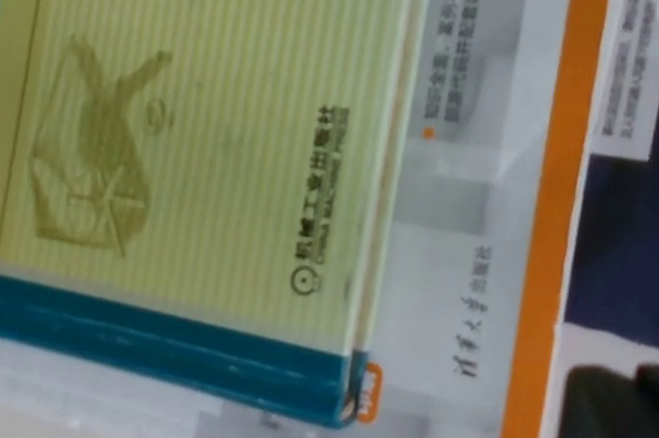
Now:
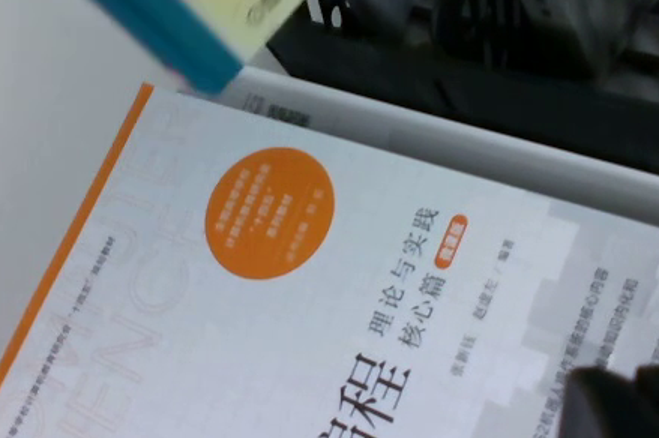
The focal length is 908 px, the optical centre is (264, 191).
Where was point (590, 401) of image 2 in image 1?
on the gripper
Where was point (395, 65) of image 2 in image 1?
out of view
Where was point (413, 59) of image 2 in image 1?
out of view
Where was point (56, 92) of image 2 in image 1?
out of view
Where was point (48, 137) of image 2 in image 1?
out of view
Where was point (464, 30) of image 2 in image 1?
out of view
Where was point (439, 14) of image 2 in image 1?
out of view
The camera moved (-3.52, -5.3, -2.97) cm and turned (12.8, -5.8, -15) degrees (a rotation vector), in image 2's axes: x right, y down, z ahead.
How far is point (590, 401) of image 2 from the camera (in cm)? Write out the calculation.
Match in image 1: it moves with the camera, so can't triangulate
Depth ≈ 10.6 cm
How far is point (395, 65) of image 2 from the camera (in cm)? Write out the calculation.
Match in image 1: out of view, so can't triangulate
Depth ≈ 32.4 cm
